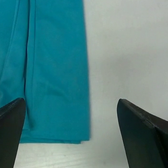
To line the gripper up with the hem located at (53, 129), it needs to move 1 in to the left.
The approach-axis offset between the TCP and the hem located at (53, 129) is 2 in.
